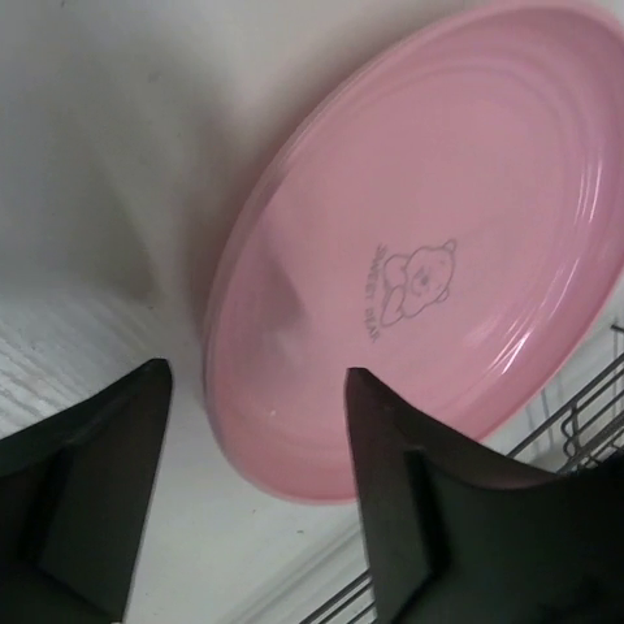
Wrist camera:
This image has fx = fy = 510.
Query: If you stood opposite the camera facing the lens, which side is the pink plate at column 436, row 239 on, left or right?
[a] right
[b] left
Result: [b] left
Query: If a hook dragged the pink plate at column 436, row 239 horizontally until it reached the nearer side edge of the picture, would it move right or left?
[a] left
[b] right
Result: [b] right
